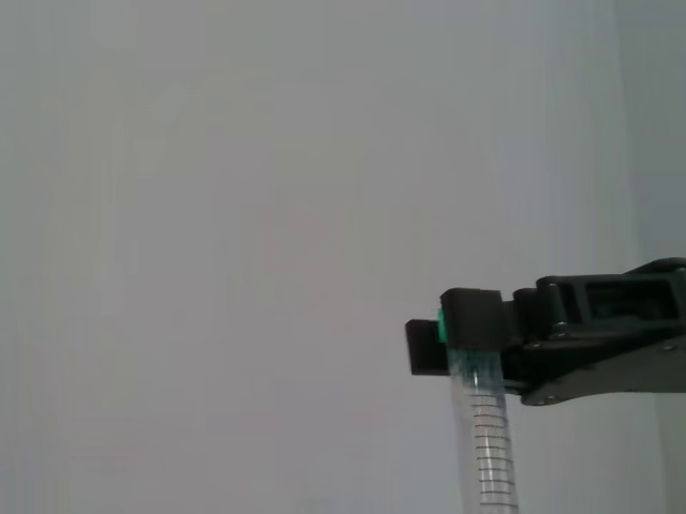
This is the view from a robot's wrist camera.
<question>Please compute the straight-line distance between pixel (x=252, y=284) and pixel (x=617, y=185).
[A] 130.2 centimetres [B] 87.8 centimetres [C] 59.2 centimetres [D] 39.9 centimetres</question>
<answer>D</answer>
<question>I'd like the distance from the camera to pixel (x=617, y=185).
[A] 94.5 centimetres [B] 62.6 centimetres</question>
<answer>B</answer>
<question>What is the depth value of pixel (x=158, y=326)?
[A] 23.8 centimetres [B] 36.8 centimetres</question>
<answer>B</answer>
<question>How far do you reckon pixel (x=158, y=326) is from pixel (x=233, y=488)?
[A] 4.8 centimetres [B] 10.2 centimetres</question>
<answer>B</answer>
